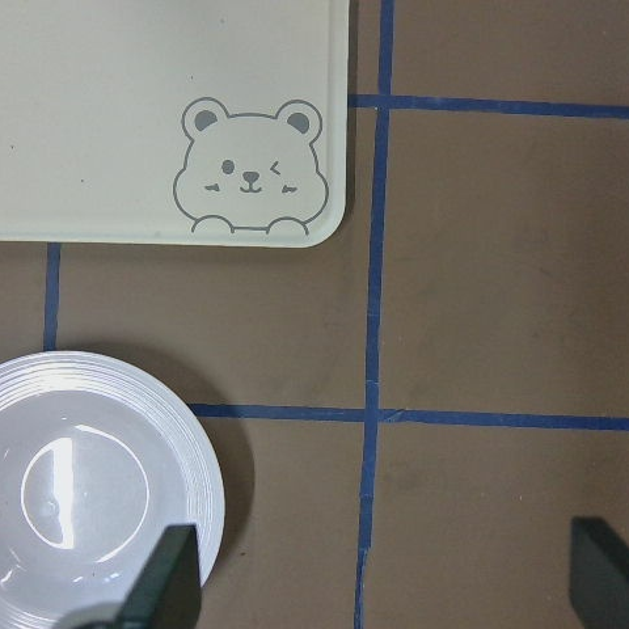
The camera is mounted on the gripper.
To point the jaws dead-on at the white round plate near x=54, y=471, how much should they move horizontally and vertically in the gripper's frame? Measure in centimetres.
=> Shift 22.4 cm to the left and 9.3 cm down.
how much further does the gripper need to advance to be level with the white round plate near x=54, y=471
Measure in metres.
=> Close to 0.289 m.
